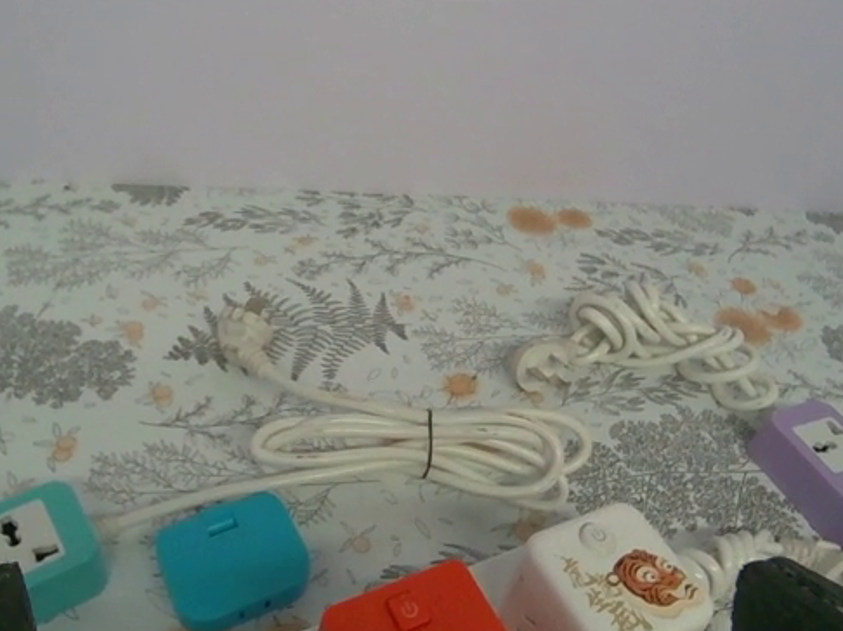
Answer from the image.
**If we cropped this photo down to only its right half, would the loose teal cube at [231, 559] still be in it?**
no

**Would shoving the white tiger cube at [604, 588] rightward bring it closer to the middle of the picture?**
no

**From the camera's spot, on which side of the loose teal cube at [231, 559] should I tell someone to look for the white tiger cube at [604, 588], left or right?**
right

